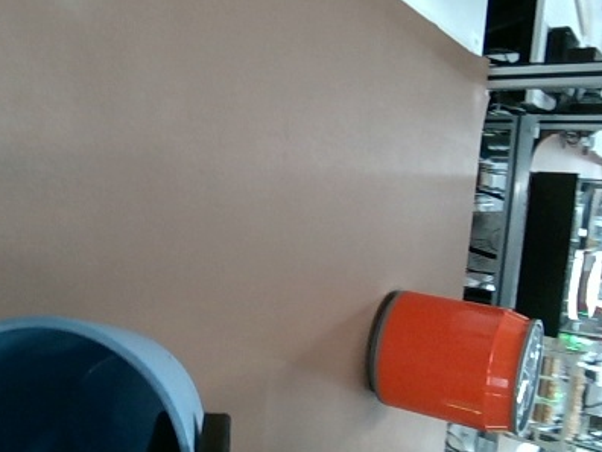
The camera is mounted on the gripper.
Q1. To slide the dark blue cup located at (29, 440) away from the can located at (450, 362), which way should I push it, right or left, from the camera's view?
A1. Left

Q2. Would a coin placed midway between the dark blue cup located at (29, 440) and the can located at (450, 362) be on the left of the can located at (450, 362) in the photo?
A2. Yes

Q3. Leaving out the nearer of the can located at (450, 362) and the dark blue cup located at (29, 440) to the camera, is the dark blue cup located at (29, 440) the one left?
A3. No

